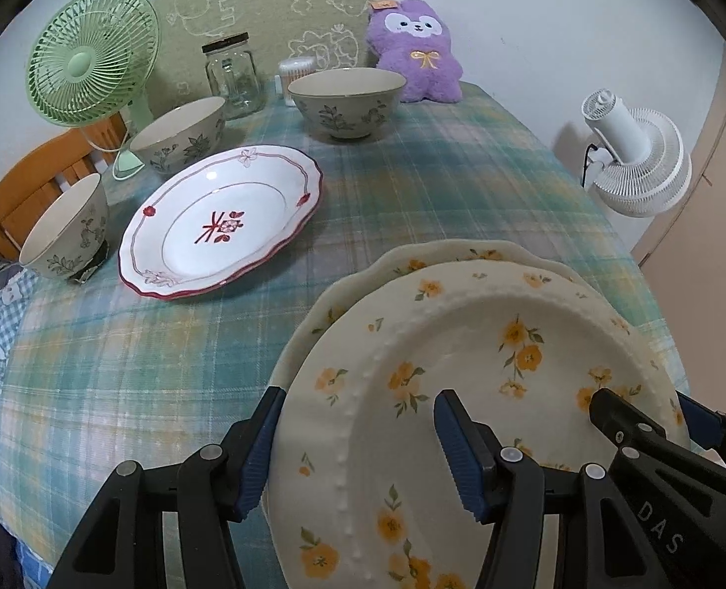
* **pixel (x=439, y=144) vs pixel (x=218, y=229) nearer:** Pixel (x=218, y=229)
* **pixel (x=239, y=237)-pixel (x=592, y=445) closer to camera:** Pixel (x=592, y=445)
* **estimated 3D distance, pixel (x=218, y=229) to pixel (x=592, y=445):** 29.5 cm
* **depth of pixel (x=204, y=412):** 15.0 cm
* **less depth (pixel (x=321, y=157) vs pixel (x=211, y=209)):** Pixel (x=211, y=209)
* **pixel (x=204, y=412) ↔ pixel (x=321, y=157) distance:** 25.8 cm
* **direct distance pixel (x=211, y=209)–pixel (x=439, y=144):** 24.7 cm
